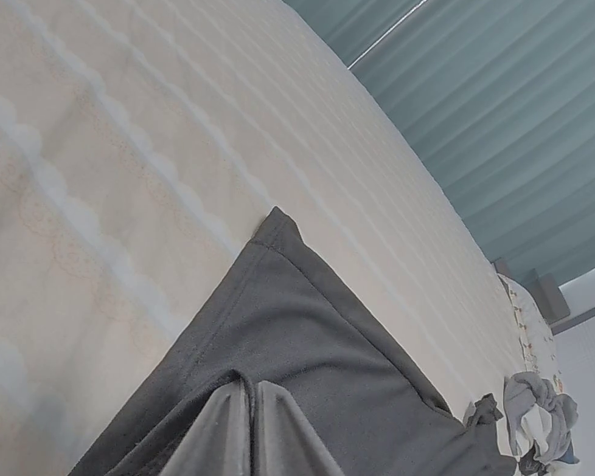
Question: Tell which is farther away: the spot at (x=474, y=189) or the spot at (x=412, y=185). Tell me briefly.
Answer: Probably the spot at (x=474, y=189).

Question: Which one's nearer, the spot at (x=291, y=306) or the spot at (x=364, y=40)? Tell me briefly.
Answer: The spot at (x=291, y=306), by the look of it.

Question: Does the spot at (x=381, y=416) fall at a range of less than 0.4 m from the camera? Answer yes or no.
Answer: Yes.

Question: Say the depth of the spot at (x=330, y=33). In metres, please. Tell me briefly.
Answer: Depth: 1.44 m.

Question: The spot at (x=528, y=110): more than 0.8 m from the lens or not? Answer yes or no.
Answer: Yes.

